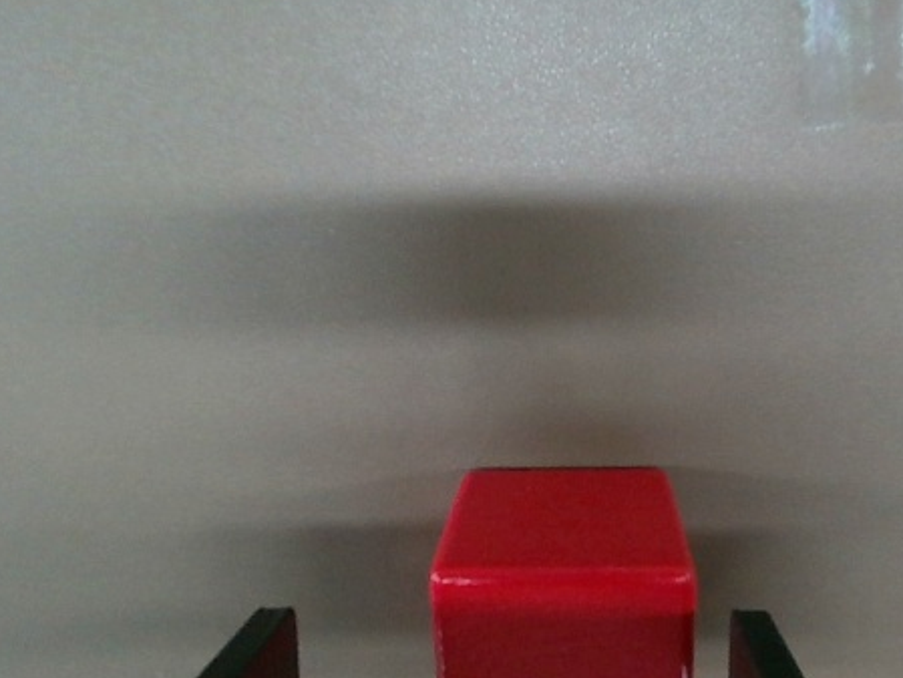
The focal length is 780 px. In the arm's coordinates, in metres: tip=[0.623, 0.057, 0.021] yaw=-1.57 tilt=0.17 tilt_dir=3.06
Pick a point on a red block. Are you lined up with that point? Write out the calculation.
Red block: at (564, 574)
Going straight down, the gripper lands at: (514, 631)
Offset right in the picture: about 0.011 m
Offset up in the picture: about 0.022 m
Picture right, in the arm's axes = (cos(yaw), sin(yaw)) = (cos(-1.57), sin(-1.57)) = (0.001, -1.000)
Picture up, in the arm's axes = (-sin(yaw), cos(yaw)) = (1.000, 0.001)
Move = offset right * picture right + offset up * picture up = 0.011 * (0.001, -1.000) + 0.022 * (1.000, 0.001) = (0.022, -0.011) m
Target = tip + move = (0.623, 0.057) + (0.022, -0.011) = (0.645, 0.046) m
Distance to move = sqrt(0.022^2 + (-0.011)^2) = 0.025 m
Lined up (within 0.02 m)? 0.025 >= 0.02, so no
